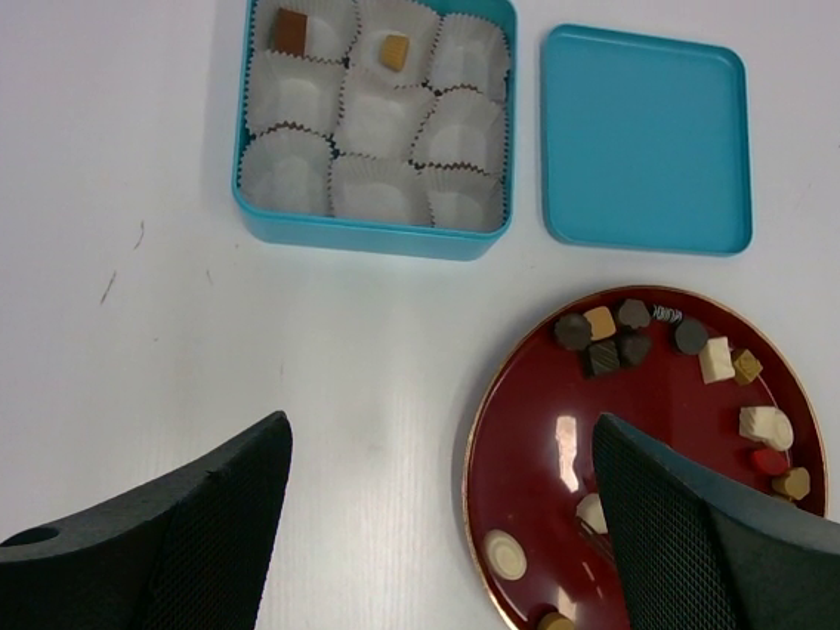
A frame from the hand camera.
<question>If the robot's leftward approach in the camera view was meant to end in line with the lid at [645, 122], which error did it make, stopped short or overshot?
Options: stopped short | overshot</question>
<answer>overshot</answer>
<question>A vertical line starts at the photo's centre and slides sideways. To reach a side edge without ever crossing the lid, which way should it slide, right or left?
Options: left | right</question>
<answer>left</answer>
